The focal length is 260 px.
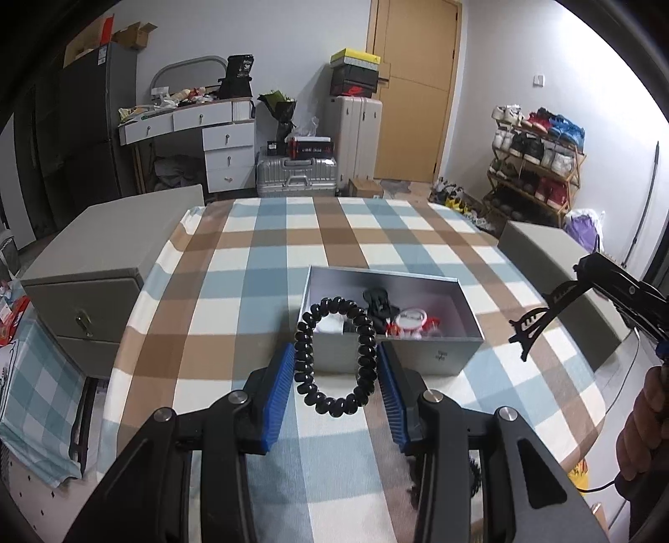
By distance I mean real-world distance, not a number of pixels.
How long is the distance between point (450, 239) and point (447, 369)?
0.347 meters

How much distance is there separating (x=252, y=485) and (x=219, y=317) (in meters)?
0.204

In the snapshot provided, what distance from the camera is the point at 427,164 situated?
225.2 centimetres

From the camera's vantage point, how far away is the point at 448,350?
0.746 feet

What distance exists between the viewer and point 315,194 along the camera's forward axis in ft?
4.853

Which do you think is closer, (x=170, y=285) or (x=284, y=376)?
(x=284, y=376)

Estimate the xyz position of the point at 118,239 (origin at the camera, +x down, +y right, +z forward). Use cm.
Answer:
(-8.5, -39.8, 34.2)

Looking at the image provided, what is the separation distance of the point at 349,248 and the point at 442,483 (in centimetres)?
41.6

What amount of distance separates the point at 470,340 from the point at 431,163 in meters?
2.540

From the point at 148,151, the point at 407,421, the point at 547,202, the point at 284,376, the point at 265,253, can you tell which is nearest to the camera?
the point at 407,421

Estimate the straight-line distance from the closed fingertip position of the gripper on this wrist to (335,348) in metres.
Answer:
0.099

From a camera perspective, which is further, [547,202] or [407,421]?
[547,202]

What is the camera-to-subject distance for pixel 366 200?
632mm

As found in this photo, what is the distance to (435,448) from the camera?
0.055m

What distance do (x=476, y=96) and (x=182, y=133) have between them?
2.501 m

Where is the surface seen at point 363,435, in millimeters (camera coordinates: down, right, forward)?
(136, 26, 205)

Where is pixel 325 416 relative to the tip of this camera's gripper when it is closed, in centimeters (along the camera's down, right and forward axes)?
(8.7, -0.9, 8.7)

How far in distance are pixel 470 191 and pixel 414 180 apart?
0.587 meters

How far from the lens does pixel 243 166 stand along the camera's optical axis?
1486 millimetres

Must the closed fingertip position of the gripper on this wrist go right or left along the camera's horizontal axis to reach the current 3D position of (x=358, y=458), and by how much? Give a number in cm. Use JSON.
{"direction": "right", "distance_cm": 2.1}

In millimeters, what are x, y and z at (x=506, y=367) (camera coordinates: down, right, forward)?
(106, 220, 265)

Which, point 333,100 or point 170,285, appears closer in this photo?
point 170,285

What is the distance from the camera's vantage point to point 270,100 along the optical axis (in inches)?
55.46

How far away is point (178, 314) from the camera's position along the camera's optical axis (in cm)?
29.3

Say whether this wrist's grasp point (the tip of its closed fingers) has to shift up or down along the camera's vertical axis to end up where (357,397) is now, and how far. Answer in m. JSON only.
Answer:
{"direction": "down", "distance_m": 0.018}

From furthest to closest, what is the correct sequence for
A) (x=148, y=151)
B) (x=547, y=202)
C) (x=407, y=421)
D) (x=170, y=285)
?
(x=148, y=151) → (x=547, y=202) → (x=170, y=285) → (x=407, y=421)

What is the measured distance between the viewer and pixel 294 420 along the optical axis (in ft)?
0.694
